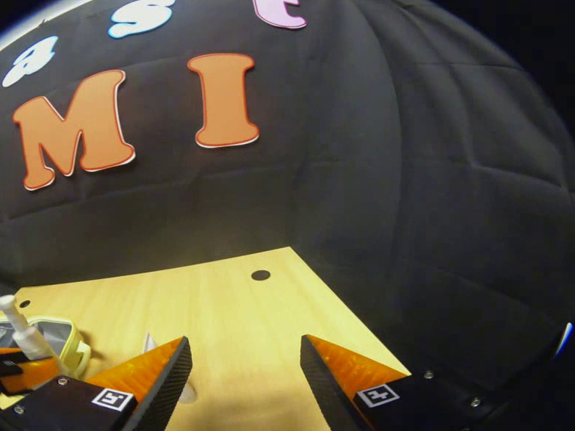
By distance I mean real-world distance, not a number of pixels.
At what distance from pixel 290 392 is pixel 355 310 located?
0.646 meters

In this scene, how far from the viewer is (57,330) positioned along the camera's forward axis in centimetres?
27.9

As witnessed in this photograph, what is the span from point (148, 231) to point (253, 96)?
0.525 meters

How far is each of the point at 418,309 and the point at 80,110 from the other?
1200mm

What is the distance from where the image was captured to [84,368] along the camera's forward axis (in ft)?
0.728

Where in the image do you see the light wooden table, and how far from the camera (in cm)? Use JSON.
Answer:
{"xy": [224, 311], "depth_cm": 47.6}

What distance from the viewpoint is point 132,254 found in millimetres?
578

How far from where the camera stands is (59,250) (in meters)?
0.448

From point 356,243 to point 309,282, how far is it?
0.873ft

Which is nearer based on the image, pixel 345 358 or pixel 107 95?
pixel 345 358

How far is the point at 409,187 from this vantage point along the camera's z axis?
26.35 inches

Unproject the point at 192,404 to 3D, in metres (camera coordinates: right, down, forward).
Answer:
(-0.123, 0.323, 0.220)

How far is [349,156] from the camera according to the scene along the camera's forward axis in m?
0.707

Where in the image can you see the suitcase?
[64, 333]

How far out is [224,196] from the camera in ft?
2.118

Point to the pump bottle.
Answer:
(20, 330)

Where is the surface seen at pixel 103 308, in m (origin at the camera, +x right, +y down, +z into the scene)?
(-0.479, 0.275, 0.433)

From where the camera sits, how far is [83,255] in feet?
1.633

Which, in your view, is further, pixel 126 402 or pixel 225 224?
pixel 225 224

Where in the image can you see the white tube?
(147, 343)

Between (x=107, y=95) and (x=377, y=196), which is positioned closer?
(x=107, y=95)
